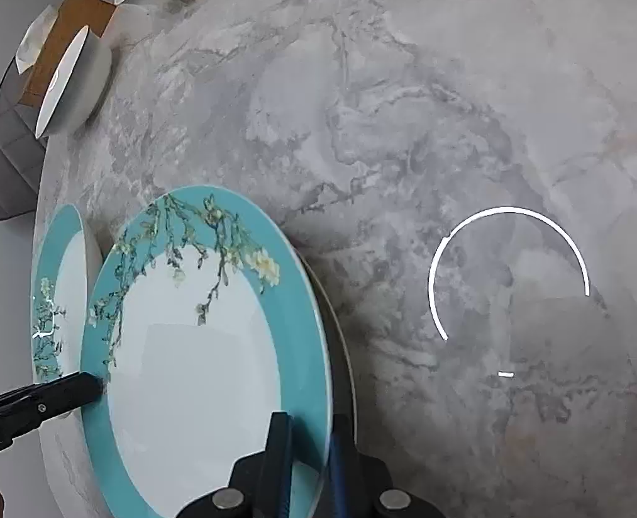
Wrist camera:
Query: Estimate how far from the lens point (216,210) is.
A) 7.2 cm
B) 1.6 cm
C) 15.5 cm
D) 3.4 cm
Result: C
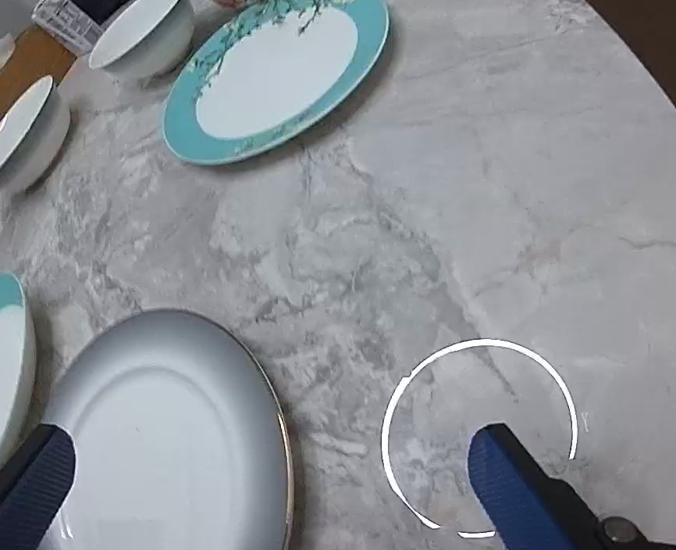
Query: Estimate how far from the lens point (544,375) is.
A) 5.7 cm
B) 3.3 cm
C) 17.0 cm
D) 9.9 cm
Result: C
